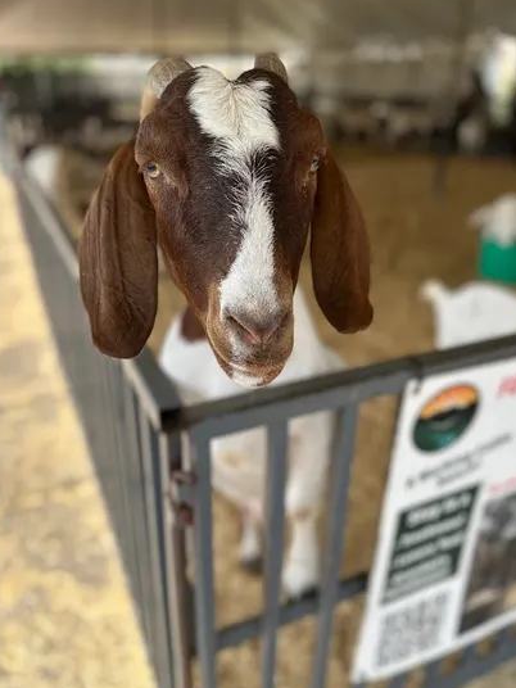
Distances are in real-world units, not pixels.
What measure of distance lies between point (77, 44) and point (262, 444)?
39.4 ft

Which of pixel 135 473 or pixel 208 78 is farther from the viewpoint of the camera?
pixel 135 473

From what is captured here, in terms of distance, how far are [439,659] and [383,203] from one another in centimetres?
513

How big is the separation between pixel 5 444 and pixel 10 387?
1.63 ft

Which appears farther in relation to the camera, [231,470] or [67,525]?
[67,525]

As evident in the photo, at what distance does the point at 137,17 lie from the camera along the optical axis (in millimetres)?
10474

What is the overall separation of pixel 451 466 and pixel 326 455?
312mm

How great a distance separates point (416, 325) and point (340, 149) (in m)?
6.98

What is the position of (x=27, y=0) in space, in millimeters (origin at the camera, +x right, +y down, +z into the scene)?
(-3417, -5091, 9691)

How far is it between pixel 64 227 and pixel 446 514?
1.17m

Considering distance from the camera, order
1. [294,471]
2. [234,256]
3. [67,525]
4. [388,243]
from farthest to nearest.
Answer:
[388,243] > [67,525] > [294,471] > [234,256]

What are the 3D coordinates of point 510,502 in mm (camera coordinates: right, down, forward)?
(498, 313, 1280)

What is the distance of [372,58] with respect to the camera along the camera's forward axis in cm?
1235

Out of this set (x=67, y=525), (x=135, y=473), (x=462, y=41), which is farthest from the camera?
(x=462, y=41)

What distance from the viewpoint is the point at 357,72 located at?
13.3m

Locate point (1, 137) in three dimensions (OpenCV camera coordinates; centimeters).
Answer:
(-276, -222, 703)

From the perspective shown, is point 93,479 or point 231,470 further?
point 93,479

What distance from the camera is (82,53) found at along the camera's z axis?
1203 cm

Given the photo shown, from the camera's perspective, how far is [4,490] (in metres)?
2.22

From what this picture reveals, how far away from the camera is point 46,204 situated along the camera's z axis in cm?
201

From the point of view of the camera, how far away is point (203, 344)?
126 cm

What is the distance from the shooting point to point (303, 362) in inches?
48.7

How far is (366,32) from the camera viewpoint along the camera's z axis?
1109 cm
